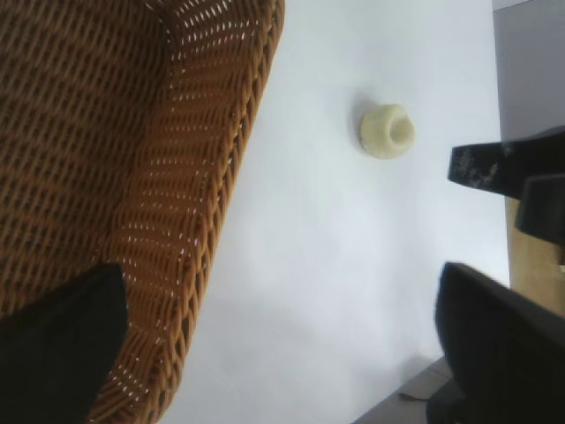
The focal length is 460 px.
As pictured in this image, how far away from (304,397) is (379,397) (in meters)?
0.117

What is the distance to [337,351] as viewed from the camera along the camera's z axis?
460 mm

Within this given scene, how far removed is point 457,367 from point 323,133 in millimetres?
339

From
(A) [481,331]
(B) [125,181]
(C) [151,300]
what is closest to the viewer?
(A) [481,331]

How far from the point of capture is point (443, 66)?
56.6cm

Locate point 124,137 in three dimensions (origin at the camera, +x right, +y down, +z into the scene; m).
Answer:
(-0.106, -0.041, 0.297)

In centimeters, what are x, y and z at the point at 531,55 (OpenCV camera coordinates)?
(37.1, -22.1, 70.2)

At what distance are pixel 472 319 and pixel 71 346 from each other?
88 mm

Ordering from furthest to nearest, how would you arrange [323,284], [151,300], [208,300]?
[323,284]
[208,300]
[151,300]

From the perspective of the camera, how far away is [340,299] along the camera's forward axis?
460 millimetres

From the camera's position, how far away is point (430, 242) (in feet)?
1.841

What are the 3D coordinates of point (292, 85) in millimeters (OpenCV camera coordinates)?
(4, -103, 409)

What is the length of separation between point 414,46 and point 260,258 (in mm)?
311

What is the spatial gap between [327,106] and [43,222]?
0.880 ft

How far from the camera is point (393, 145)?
0.447 meters

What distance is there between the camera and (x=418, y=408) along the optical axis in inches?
19.72

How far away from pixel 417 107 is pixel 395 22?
9.8 cm

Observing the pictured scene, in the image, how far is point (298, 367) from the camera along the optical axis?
426 mm

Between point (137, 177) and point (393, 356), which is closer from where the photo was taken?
point (137, 177)

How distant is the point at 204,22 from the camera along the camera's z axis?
0.294m

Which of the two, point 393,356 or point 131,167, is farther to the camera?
point 393,356

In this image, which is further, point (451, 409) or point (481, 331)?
point (451, 409)

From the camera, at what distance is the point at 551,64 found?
71.1 cm
